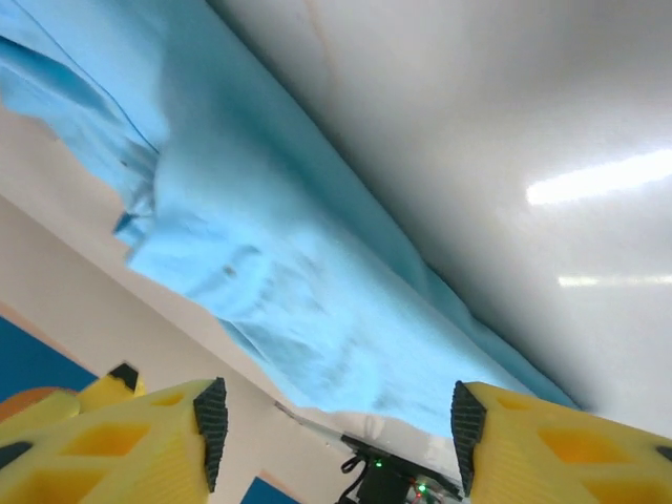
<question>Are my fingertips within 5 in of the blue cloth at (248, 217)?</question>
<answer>yes</answer>
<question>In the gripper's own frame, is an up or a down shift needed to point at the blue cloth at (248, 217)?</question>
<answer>up</answer>
